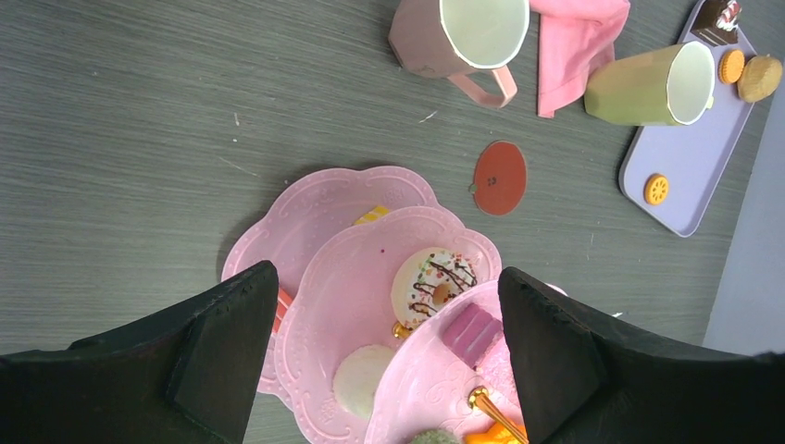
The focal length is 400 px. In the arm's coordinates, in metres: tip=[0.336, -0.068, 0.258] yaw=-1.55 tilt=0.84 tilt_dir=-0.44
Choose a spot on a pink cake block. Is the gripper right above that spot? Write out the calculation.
Pink cake block: pixel (472, 333)
Where the gripper would land: (275, 211)
Offset right in the picture ≈ 0.053 m
Offset up in the picture ≈ -0.041 m
Picture right, in the arm's axes = (cos(yaw), sin(yaw)) = (cos(-1.55), sin(-1.55)) = (0.021, -1.000)
Picture up, in the arm's axes = (-sin(yaw), cos(yaw)) = (1.000, 0.021)
Move = offset right · picture right + offset up · picture up = 0.053 · (0.021, -1.000) + (-0.041) · (1.000, 0.021) = (-0.040, -0.054) m
New position = tip + move = (0.336, -0.068) + (-0.040, -0.054) = (0.296, -0.122) m
Length of the move = √((-0.040)² + (-0.054)²) = 0.067 m
Lined up (within 0.02 m)? 0.067 ≥ 0.02, so no
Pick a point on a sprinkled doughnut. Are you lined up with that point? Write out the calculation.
Sprinkled doughnut: pixel (434, 277)
Where the gripper would land: (275, 211)
Offset right in the picture ≈ 0.089 m
Offset up in the picture ≈ -0.040 m
Picture right, in the arm's axes = (cos(yaw), sin(yaw)) = (cos(-1.55), sin(-1.55)) = (0.021, -1.000)
Picture up, in the arm's axes = (-sin(yaw), cos(yaw)) = (1.000, 0.021)
Move = offset right · picture right + offset up · picture up = 0.089 · (0.021, -1.000) + (-0.040) · (1.000, 0.021) = (-0.038, -0.090) m
New position = tip + move = (0.336, -0.068) + (-0.038, -0.090) = (0.298, -0.158) m
Length of the move = √((-0.038)² + (-0.090)²) = 0.098 m
Lined up (within 0.02 m)? 0.098 ≥ 0.02, so no
